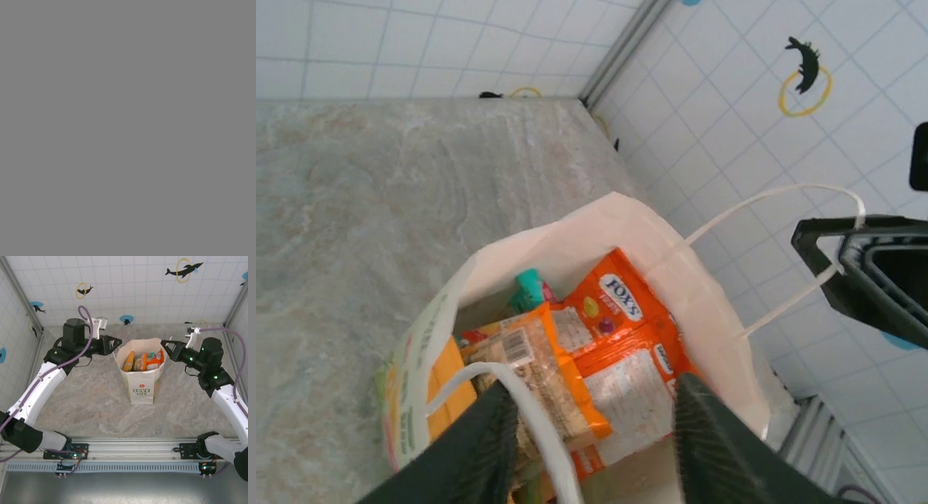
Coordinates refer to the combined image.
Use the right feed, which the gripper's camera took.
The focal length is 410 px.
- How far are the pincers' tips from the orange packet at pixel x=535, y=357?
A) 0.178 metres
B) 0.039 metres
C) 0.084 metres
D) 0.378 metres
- A) 0.178 metres
